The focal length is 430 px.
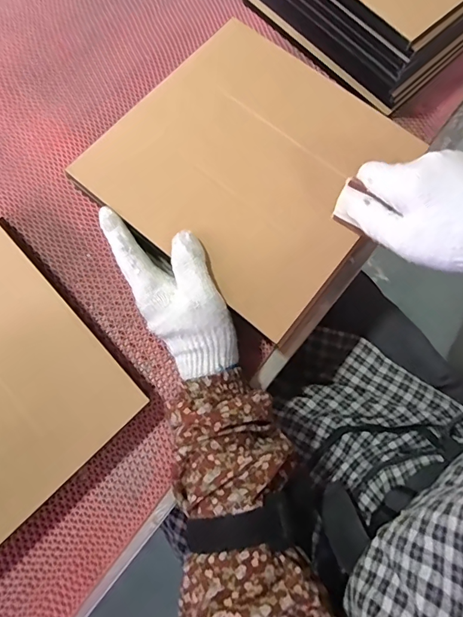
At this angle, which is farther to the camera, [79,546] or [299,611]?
[79,546]

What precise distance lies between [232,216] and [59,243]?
0.626 feet

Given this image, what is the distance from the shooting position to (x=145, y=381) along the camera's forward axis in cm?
42.2

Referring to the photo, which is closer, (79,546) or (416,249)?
(416,249)

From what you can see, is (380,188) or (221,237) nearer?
(380,188)

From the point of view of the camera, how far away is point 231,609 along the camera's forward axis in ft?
0.99

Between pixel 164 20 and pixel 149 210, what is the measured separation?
0.30m

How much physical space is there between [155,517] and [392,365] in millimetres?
290

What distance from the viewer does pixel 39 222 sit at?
1.471 ft

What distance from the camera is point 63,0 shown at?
0.49m

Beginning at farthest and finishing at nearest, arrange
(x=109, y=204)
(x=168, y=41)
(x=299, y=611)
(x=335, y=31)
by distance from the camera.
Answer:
(x=168, y=41) > (x=335, y=31) > (x=109, y=204) > (x=299, y=611)

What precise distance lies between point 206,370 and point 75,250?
0.644 feet

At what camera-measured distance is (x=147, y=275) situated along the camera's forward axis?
36.3cm

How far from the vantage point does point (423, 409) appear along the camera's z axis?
476 mm

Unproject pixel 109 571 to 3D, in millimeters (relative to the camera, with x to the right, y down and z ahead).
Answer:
(-101, 213, 395)

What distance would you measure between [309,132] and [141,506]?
370mm

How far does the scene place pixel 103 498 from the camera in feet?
1.33

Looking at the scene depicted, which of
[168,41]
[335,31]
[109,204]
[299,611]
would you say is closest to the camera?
[299,611]

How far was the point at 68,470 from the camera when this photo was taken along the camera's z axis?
14.78 inches

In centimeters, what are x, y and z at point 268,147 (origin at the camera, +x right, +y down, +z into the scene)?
(3.5, -15.3, 39.2)

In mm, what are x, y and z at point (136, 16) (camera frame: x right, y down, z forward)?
(-120, -368, 499)

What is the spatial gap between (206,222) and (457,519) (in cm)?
27.0

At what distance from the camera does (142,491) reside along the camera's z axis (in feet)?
1.34
